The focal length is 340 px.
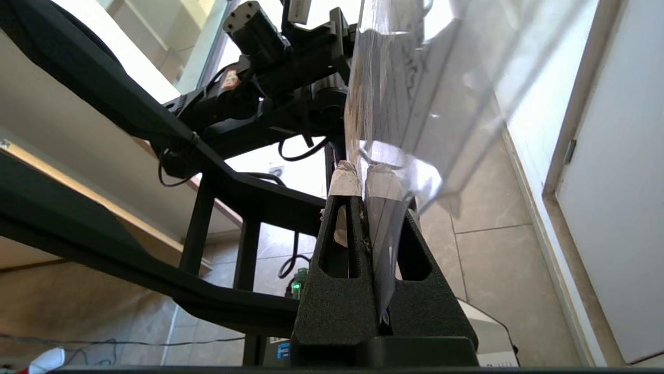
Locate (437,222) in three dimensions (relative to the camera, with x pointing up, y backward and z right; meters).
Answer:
(-0.142, -1.486, 0.452)

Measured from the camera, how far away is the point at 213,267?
1412 mm

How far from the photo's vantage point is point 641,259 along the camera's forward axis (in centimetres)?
68.7

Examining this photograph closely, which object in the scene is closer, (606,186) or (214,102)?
(214,102)

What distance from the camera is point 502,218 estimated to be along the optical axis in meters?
1.387

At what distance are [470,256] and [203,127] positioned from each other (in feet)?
3.914

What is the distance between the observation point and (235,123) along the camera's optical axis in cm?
47.0

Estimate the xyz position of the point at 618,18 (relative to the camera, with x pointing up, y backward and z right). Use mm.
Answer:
(310, -600, 513)

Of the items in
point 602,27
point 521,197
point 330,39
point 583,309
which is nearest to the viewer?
point 330,39

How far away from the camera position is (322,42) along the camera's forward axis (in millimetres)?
390

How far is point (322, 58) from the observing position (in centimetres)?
39.5

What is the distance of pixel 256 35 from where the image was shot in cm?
37.4

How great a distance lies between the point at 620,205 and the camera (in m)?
0.720

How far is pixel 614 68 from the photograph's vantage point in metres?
0.637

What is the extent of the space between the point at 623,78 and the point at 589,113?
0.162 metres

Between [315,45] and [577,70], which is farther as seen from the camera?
[577,70]

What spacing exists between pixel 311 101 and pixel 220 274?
1158mm

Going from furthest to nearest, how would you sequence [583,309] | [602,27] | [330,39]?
1. [583,309]
2. [602,27]
3. [330,39]

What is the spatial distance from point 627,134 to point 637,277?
0.315m

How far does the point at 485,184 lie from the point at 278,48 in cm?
134.0

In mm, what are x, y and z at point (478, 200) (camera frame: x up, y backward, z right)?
(-46, -1471, 631)

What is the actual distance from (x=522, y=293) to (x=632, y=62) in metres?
0.876

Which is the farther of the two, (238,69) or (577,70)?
(577,70)
